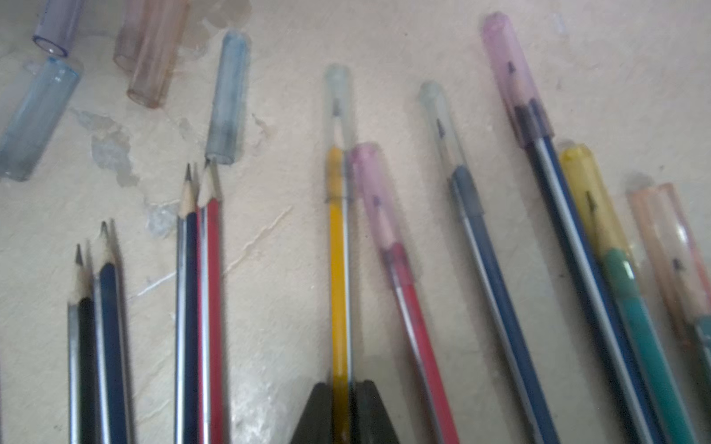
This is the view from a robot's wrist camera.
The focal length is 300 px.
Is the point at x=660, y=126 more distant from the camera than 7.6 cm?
Yes
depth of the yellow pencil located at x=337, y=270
10.1 cm
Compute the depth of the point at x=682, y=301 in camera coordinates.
9.7 cm
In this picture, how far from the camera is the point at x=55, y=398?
9.9 cm
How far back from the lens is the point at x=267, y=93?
11.8 cm
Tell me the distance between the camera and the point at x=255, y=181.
11.2 cm
